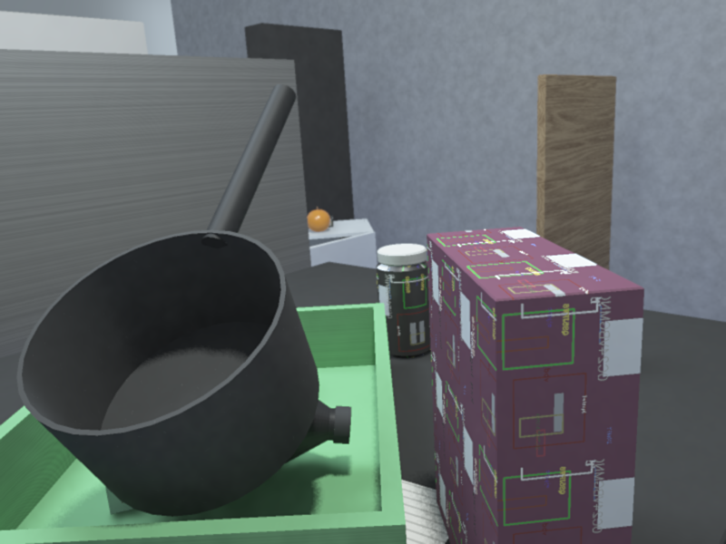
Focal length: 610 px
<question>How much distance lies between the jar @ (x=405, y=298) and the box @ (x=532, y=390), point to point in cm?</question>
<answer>approx 44.6 cm</answer>
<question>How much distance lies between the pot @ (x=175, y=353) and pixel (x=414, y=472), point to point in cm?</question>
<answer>approx 21.6 cm</answer>
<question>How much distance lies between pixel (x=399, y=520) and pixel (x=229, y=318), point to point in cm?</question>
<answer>approx 23.2 cm</answer>
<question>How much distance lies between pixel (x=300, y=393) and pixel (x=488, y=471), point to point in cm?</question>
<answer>approx 14.2 cm</answer>
